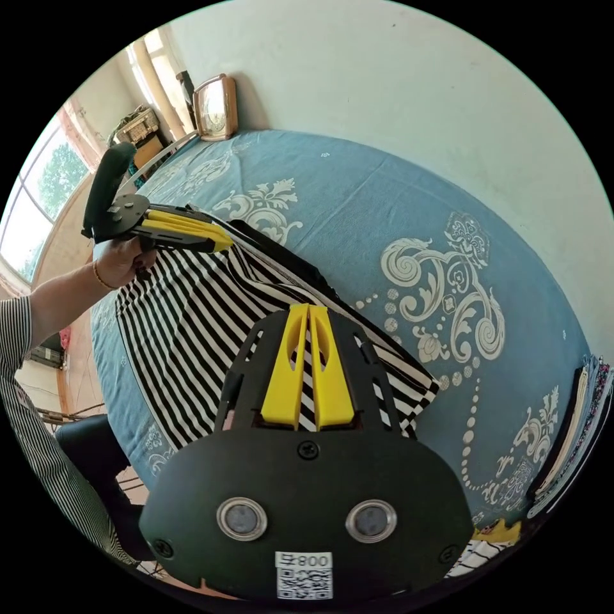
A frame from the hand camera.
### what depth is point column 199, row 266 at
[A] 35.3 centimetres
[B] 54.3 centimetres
A

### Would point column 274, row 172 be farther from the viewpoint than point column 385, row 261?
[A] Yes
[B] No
A

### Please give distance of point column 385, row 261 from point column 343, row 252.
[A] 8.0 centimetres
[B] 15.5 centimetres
A

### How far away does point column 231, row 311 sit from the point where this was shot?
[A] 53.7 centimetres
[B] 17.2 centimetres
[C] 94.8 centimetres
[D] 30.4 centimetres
D

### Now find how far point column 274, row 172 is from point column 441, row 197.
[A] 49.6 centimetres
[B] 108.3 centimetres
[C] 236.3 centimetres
A

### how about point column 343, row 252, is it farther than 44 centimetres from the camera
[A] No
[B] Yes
A

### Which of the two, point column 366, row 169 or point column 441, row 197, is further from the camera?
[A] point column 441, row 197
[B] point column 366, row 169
B

